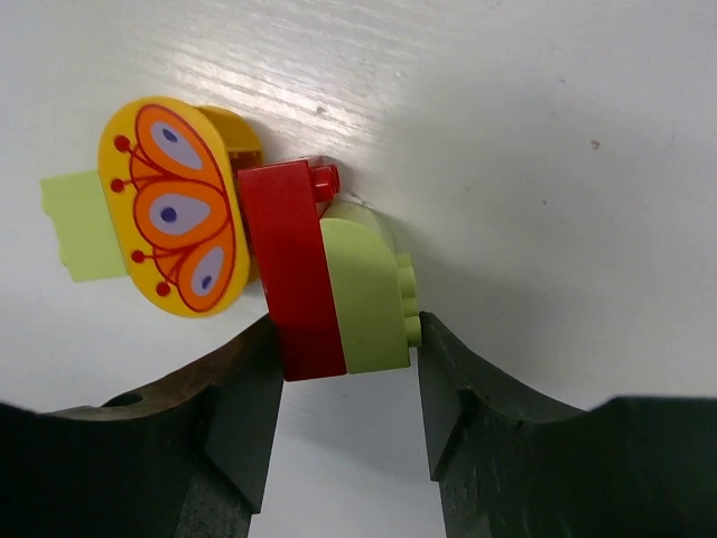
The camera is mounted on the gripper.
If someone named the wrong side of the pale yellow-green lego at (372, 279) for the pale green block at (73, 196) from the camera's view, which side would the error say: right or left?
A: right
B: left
A
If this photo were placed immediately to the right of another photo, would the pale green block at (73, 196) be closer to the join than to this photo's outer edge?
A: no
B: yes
B
